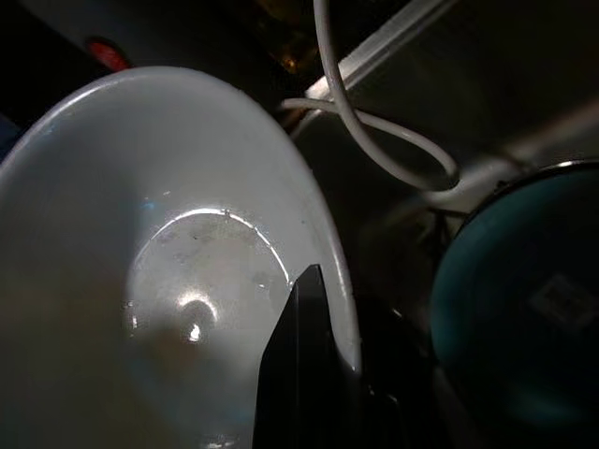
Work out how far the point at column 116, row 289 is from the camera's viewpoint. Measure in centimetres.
The point at column 116, row 289 sits about 15.2 centimetres away.

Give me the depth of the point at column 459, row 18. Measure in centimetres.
Depth: 33.5 centimetres.

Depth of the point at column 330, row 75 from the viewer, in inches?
11.0 inches.

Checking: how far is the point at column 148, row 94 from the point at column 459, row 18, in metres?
I get 0.329 metres.

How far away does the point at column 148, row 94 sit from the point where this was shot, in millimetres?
About 105 millimetres from the camera.

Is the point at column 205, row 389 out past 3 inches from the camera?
Yes

